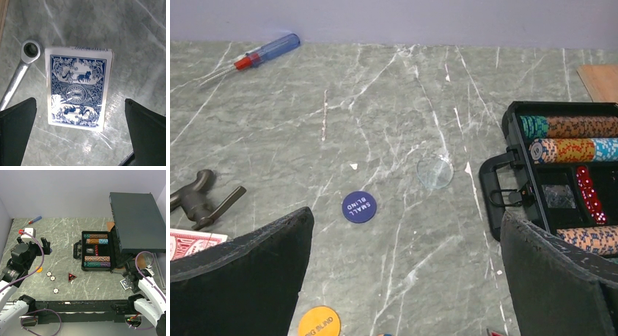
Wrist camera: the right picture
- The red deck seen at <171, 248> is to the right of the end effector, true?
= No.
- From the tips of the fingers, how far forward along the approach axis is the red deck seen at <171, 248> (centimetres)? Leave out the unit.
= 9.0
